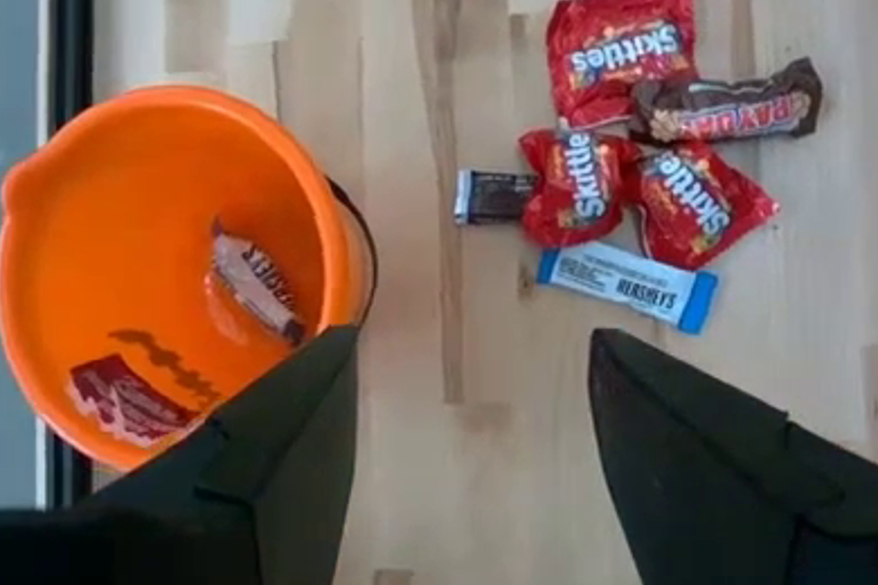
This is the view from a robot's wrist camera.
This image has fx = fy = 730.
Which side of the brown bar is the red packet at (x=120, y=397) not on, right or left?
right
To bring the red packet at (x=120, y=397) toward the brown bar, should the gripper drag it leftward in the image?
no
